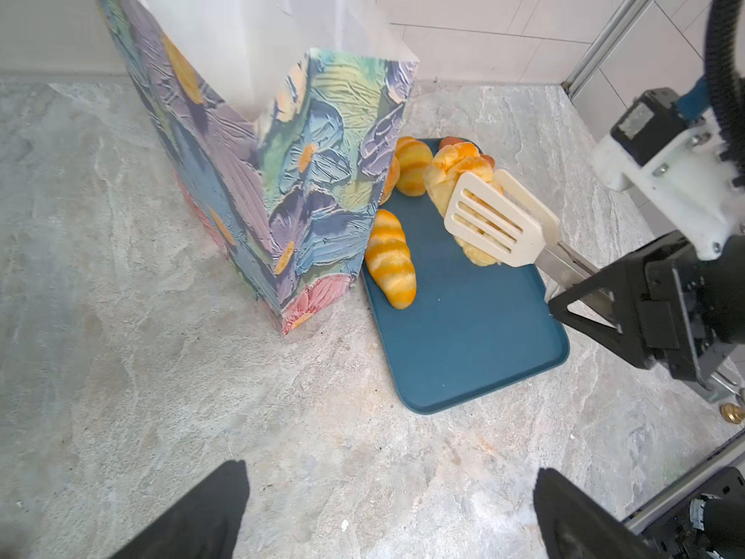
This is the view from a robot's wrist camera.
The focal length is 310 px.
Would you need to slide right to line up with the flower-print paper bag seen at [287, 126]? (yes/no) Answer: No.
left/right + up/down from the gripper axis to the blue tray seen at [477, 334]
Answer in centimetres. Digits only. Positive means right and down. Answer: [11.9, 14.5]
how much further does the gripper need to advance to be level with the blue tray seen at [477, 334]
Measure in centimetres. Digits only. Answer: 29.3
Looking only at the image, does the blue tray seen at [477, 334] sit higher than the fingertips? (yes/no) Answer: Yes.
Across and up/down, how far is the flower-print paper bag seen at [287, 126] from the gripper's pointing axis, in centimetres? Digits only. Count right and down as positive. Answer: [-4.7, -8.8]
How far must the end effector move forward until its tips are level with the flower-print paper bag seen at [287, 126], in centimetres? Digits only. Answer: 10.2
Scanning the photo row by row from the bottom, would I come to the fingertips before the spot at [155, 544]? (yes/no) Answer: No.
